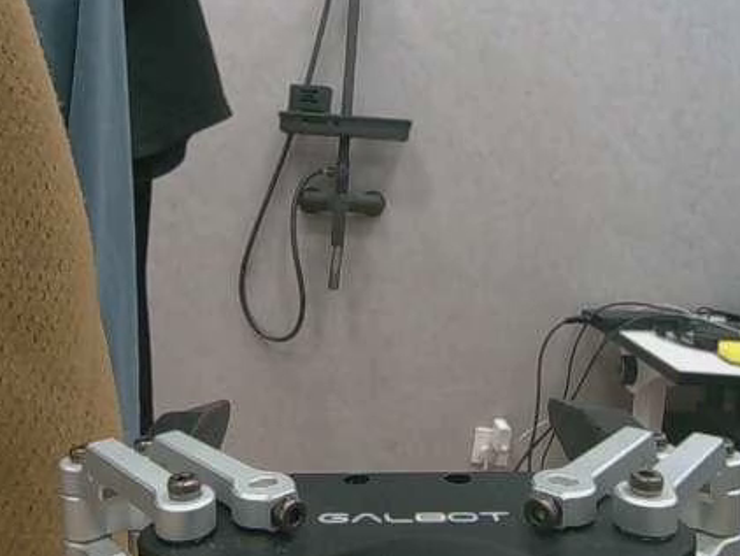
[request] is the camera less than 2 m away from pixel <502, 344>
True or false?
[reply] true
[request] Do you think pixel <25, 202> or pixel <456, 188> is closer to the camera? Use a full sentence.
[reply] Pixel <25, 202> and pixel <456, 188> differ in depth, and the closer of them is pixel <25, 202>.
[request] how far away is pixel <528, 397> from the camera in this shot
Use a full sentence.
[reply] Pixel <528, 397> sits 1.65 m from the camera.
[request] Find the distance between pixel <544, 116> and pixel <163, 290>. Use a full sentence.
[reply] The 3D distance between pixel <544, 116> and pixel <163, 290> comes to 0.96 m.
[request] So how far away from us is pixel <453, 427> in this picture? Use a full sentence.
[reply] The distance between the lens and pixel <453, 427> is 1.66 m.
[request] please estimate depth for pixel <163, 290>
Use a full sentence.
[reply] The camera depth at pixel <163, 290> is 1.61 m.
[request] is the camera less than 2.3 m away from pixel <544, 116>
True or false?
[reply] true
